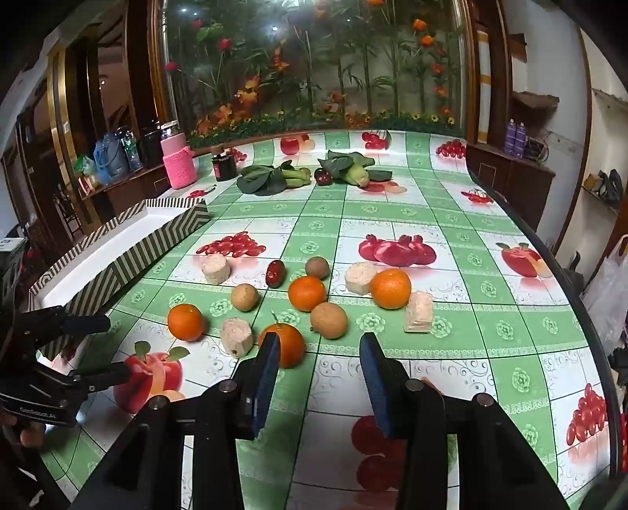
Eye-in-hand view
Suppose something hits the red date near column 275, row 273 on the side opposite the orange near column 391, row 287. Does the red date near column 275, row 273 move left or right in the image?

right

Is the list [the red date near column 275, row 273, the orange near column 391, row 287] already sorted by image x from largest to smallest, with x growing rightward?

no

